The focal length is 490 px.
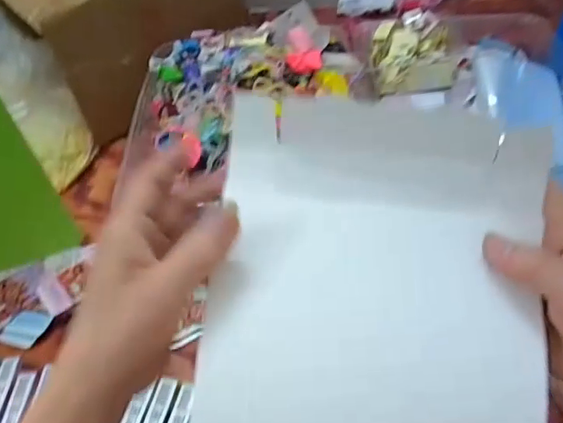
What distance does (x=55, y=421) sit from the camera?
247 mm

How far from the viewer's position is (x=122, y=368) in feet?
0.82

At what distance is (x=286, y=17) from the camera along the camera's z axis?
885 mm

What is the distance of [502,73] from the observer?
78.5 cm

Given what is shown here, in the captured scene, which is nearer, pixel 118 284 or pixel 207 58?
pixel 118 284

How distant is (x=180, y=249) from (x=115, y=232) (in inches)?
1.52

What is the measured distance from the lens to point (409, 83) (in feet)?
2.57

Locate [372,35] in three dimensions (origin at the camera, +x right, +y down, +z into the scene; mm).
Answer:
(171, -332, 913)

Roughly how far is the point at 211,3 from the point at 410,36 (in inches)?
15.73

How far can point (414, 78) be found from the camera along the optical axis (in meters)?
0.78

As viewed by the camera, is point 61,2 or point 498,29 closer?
point 61,2

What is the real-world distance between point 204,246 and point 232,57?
619mm

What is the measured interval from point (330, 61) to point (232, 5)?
12.07 inches

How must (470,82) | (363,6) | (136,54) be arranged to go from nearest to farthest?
(470,82) → (136,54) → (363,6)

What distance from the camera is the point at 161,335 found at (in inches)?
10.00

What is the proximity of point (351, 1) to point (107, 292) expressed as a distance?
47.38 inches

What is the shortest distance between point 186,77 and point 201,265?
614mm

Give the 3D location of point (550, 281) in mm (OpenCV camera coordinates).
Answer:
(142, 37, 254)

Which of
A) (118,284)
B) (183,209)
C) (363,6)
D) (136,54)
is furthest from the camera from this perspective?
(363,6)

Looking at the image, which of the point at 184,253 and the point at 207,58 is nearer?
the point at 184,253

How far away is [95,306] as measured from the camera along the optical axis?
0.26 meters

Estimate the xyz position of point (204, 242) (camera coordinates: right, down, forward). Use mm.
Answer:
(-40, 16, 256)

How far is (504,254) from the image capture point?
0.27m
